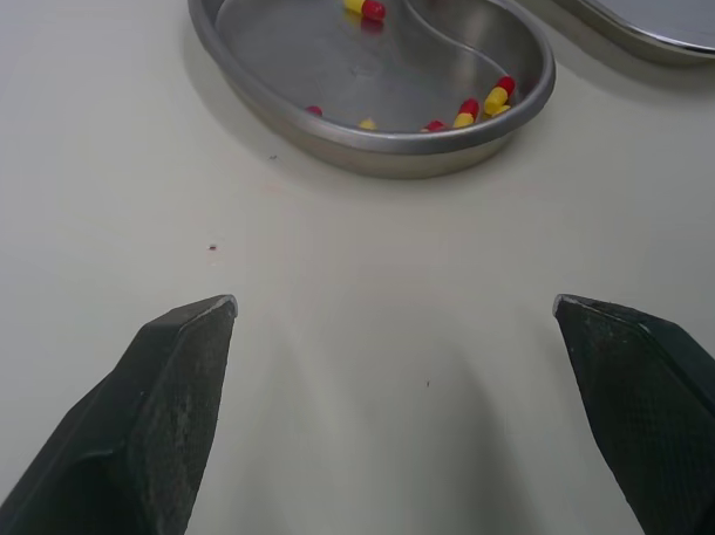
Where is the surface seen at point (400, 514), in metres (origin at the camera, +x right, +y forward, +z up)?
(0.010, 0.112, -0.060)

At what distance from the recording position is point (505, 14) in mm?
189

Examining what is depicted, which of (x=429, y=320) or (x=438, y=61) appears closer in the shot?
(x=429, y=320)

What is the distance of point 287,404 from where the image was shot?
0.12 m

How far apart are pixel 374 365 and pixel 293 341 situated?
2.5 cm

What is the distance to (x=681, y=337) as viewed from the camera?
73mm

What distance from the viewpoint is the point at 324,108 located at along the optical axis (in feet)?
0.59

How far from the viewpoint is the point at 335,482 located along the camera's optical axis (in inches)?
4.54

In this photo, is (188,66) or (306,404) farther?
(188,66)

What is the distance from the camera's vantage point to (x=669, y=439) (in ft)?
0.22

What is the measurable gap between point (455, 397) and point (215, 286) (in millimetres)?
79

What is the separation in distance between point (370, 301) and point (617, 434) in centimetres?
7.7

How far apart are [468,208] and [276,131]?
0.260ft

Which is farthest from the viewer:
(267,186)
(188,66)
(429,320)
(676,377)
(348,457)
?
(188,66)

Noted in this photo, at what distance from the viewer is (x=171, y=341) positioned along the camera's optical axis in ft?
0.23

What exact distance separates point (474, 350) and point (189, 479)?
0.285ft

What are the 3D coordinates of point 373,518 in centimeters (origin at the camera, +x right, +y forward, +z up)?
(0.4, 11.2, -6.1)

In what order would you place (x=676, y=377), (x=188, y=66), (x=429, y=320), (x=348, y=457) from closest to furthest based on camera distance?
1. (x=676, y=377)
2. (x=348, y=457)
3. (x=429, y=320)
4. (x=188, y=66)

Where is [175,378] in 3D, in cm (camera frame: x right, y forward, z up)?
(-2.7, 6.9, -1.7)

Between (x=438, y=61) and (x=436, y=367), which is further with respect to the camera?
(x=438, y=61)

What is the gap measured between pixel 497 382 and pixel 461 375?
0.01m

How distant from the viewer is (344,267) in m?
0.15

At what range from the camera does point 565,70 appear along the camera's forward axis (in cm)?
20.4
